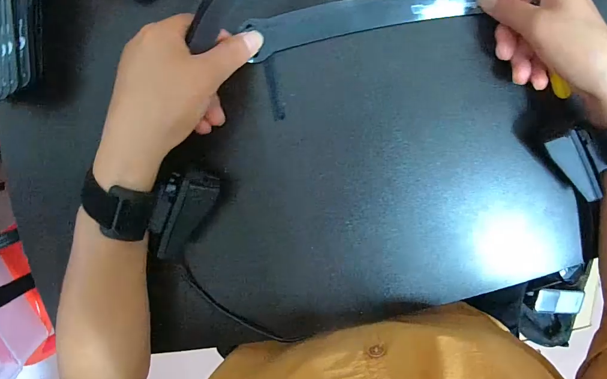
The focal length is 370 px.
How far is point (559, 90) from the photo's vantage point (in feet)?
0.773

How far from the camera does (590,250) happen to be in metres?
0.252

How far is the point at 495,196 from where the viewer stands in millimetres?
264

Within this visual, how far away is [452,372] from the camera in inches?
8.17

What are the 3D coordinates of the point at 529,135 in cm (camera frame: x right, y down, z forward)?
(18.1, -4.7, 25.6)

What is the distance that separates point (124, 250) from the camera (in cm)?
23.9

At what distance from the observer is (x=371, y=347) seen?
0.244 metres

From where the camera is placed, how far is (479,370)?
8.42 inches

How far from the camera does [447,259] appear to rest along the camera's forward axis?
0.903 ft

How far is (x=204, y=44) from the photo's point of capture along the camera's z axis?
0.228 m
